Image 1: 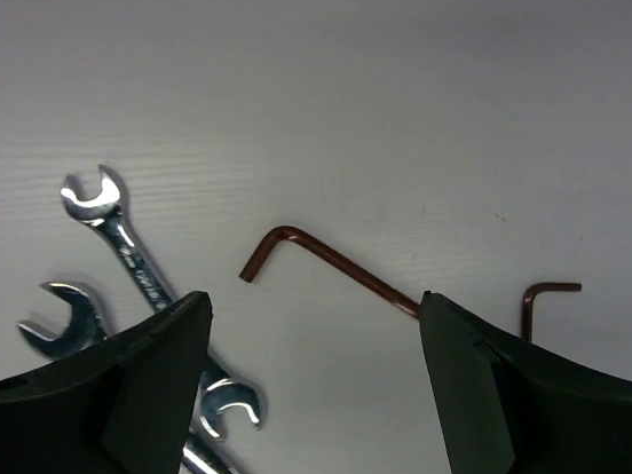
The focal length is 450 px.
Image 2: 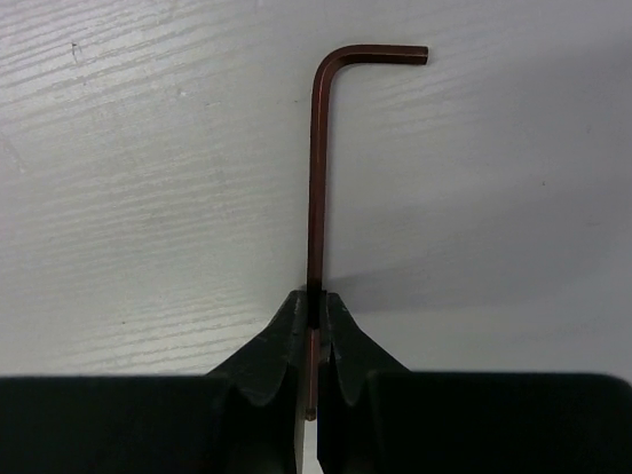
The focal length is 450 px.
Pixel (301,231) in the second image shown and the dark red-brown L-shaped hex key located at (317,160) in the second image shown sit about 0.02 m from each other.
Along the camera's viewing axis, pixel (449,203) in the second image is 0.14 m out.
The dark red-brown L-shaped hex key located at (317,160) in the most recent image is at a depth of 0.13 m.
